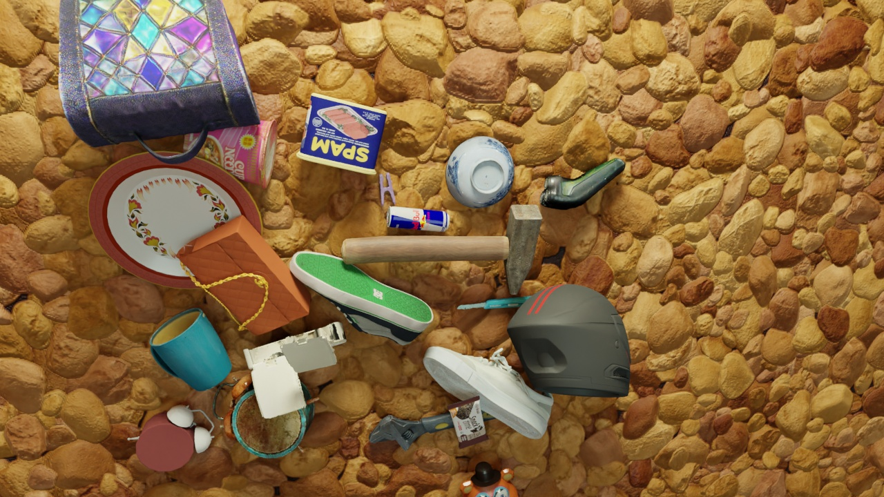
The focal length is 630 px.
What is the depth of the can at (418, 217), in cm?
98.3
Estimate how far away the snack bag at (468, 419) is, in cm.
107.7
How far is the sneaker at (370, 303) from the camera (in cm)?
97.9
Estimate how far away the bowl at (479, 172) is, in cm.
98.0
